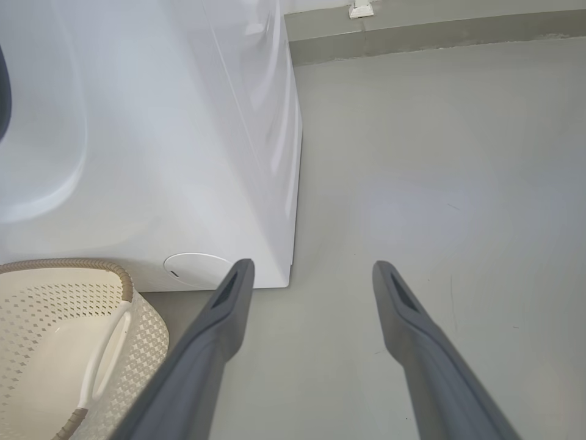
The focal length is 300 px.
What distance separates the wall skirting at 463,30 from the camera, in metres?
0.721 metres
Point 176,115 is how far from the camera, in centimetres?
20.4 centimetres
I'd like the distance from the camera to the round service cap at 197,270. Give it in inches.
15.0 inches
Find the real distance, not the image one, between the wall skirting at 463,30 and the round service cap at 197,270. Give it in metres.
0.843 metres
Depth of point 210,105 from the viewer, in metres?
0.206 metres
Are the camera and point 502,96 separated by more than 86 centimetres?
no
